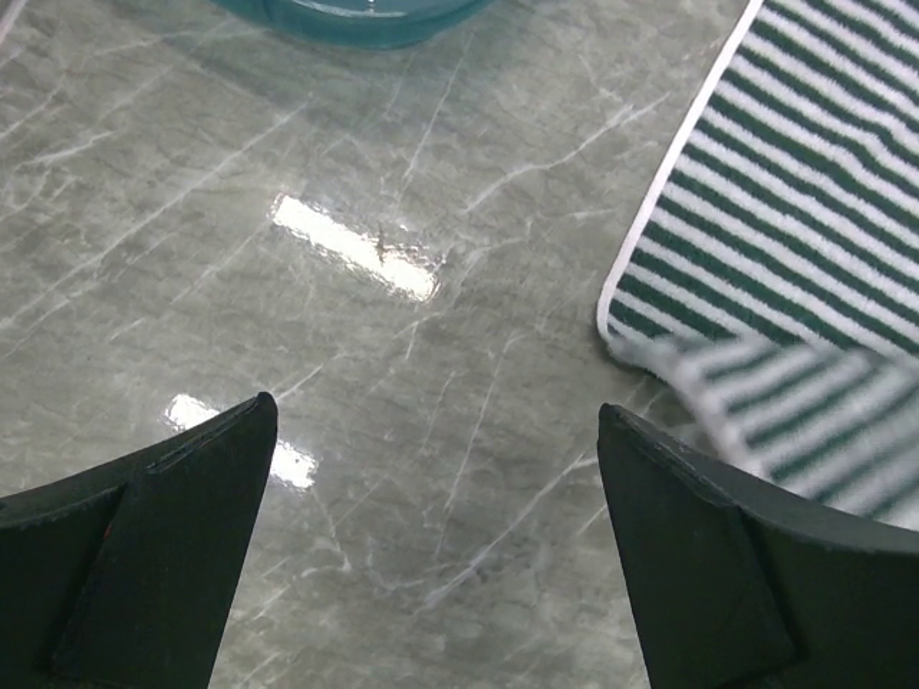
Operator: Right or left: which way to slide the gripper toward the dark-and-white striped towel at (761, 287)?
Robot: The dark-and-white striped towel? right.
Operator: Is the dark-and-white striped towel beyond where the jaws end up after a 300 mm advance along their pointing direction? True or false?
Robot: False.
